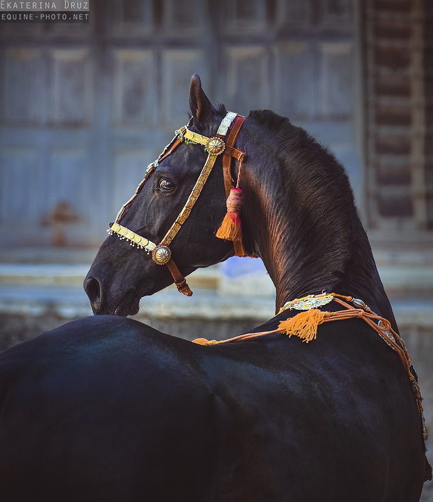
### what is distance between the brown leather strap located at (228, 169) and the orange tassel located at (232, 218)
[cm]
Close to 13.7 cm.

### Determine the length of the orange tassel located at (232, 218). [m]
0.138 m or so.

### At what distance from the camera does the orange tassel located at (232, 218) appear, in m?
About 2.480 m from the camera.

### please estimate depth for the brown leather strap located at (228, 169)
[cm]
Depth: 252.0 cm.

